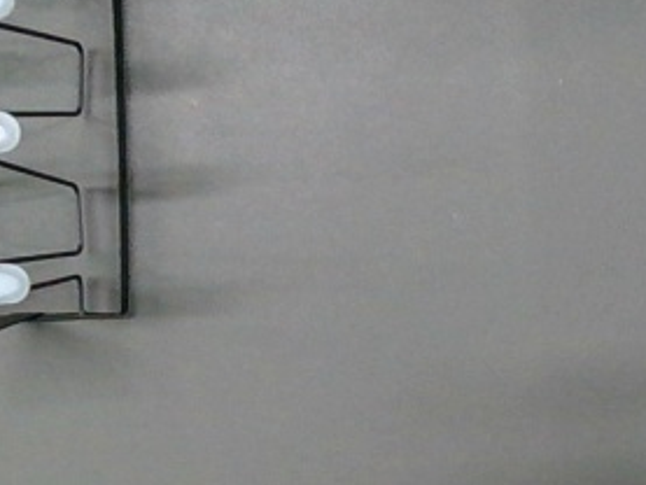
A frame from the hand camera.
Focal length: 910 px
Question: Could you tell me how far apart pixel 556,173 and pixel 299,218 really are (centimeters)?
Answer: 16.5

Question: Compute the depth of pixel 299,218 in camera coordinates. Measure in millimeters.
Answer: 585

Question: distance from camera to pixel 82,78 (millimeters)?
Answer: 597

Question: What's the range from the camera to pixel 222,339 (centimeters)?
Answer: 59.8

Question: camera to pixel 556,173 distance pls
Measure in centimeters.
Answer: 56.1

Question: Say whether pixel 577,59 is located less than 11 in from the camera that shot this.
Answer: No

